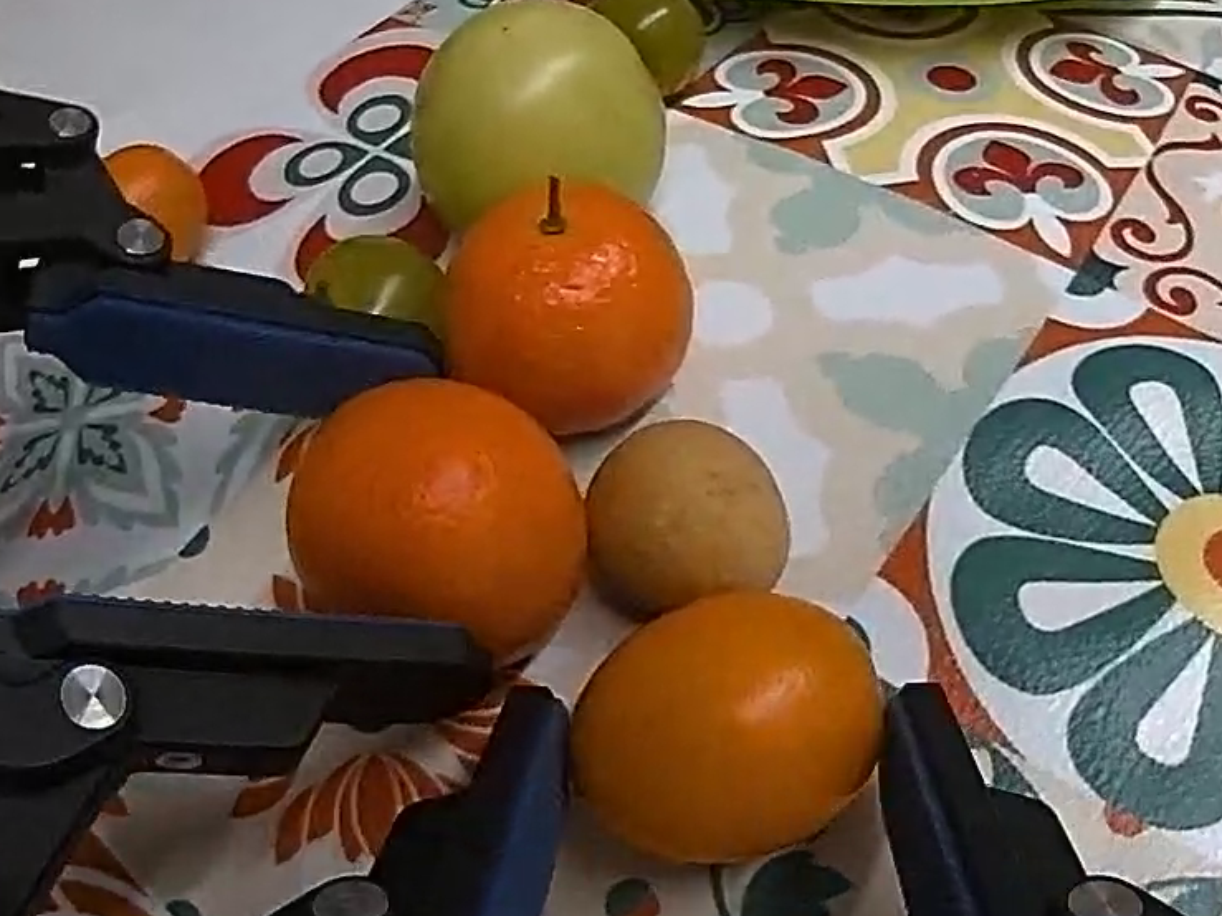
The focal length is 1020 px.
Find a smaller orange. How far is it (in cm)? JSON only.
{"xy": [566, 296], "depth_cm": 14.4}
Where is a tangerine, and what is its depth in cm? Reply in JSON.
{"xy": [429, 505], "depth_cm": 11.8}
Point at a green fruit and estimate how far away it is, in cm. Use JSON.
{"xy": [539, 88], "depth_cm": 16.4}
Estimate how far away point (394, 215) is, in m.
0.203
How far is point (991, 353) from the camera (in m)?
0.173
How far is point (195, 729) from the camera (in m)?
0.092
